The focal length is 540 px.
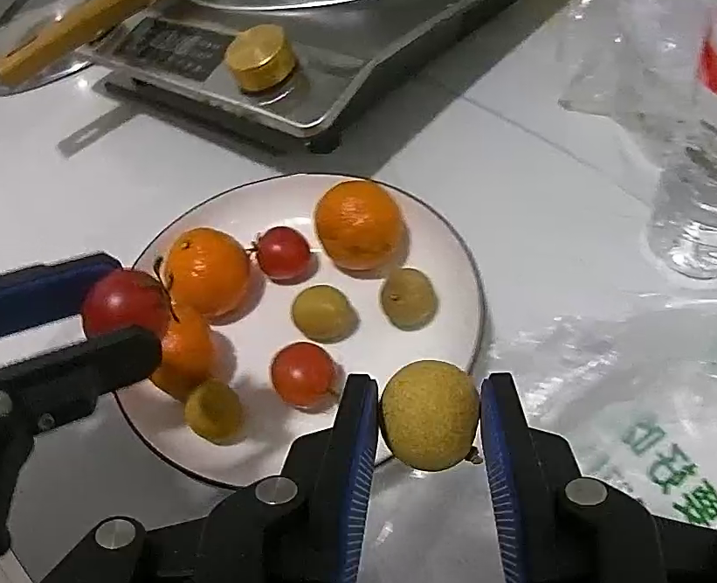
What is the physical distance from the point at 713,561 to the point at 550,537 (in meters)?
0.03

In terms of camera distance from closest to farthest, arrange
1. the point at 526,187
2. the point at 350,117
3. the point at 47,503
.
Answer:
the point at 47,503
the point at 526,187
the point at 350,117

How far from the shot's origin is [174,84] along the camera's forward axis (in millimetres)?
329

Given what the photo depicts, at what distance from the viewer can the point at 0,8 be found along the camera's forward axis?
84.0 cm

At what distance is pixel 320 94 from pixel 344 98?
0.048 feet

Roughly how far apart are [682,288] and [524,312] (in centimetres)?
9.7

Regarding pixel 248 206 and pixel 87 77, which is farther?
pixel 87 77

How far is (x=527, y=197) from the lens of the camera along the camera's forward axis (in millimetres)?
317

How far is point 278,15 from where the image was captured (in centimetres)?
33.9

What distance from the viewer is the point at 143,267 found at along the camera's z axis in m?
0.27

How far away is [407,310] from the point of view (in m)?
0.24

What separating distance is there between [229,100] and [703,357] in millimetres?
292

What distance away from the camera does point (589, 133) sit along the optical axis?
356 millimetres

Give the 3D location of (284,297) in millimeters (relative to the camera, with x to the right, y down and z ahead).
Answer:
(-38, 3, 274)

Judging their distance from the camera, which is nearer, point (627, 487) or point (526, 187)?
point (627, 487)

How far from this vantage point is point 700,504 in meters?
0.19

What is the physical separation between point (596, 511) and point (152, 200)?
343 millimetres

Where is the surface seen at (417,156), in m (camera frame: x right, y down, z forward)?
(0.039, -0.090, 0.350)

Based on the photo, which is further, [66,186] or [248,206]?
[66,186]

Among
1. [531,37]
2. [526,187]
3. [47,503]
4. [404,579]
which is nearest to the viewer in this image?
[404,579]

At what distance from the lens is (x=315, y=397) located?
223 millimetres

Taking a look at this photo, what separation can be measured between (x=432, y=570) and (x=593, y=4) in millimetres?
352

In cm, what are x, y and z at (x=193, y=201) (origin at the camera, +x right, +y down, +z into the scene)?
(-11.1, -5.8, 34.3)
